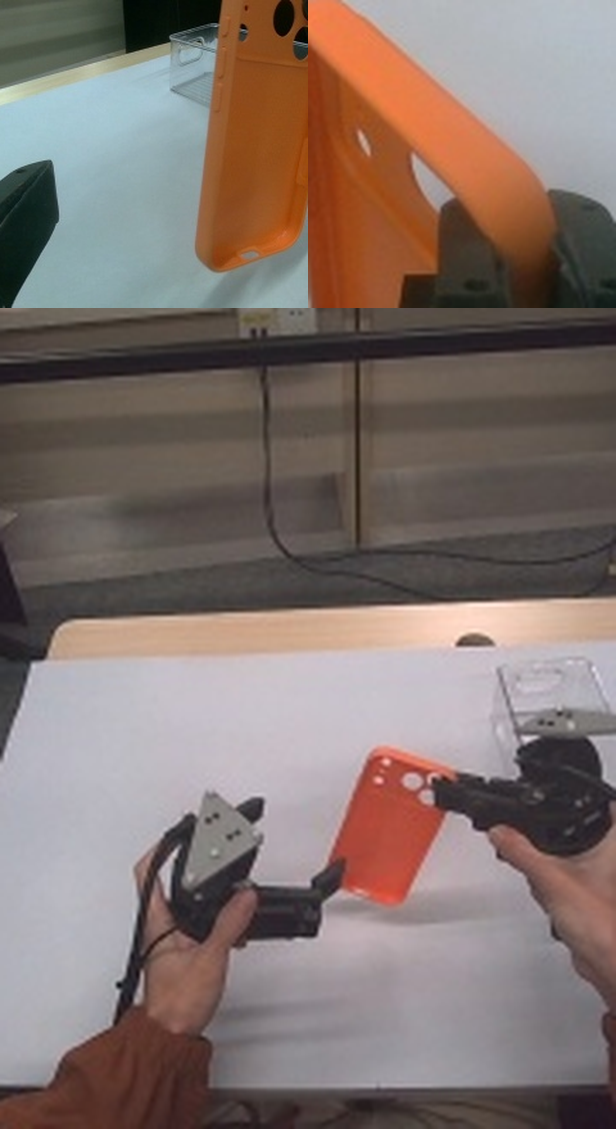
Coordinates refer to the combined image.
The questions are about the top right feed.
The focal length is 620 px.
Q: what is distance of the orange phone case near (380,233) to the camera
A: 16.1 centimetres, roughly.
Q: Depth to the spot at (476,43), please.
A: That's 39.8 centimetres.
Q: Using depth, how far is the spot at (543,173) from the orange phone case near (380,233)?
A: I'd say 15.9 centimetres.
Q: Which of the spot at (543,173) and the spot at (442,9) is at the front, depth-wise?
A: The spot at (543,173) is the nearer one.
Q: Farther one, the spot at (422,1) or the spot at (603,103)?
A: The spot at (422,1) is farther.
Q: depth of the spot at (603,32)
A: I'd estimate 36.6 centimetres.
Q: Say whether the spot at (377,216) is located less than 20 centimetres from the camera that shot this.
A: Yes.
